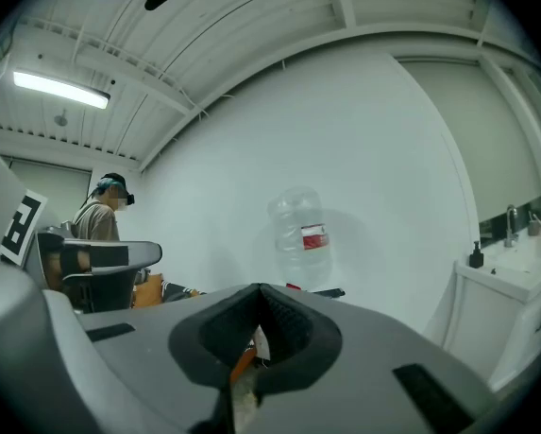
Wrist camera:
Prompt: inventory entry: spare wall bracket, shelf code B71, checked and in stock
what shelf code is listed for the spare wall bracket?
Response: B71

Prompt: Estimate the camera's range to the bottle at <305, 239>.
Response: 583 mm

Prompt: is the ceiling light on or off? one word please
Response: on

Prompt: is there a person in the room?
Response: yes, on the left

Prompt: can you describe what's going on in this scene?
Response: it's a low, wide-angle view of a white-walled room with an exposed metal ceiling. a large clear plastic bottle with a red label stands in the middle, with grey and black gripper parts in the foreground. someone wearing a dark cap is off to the left, and there's a white sink with a tap on the right.

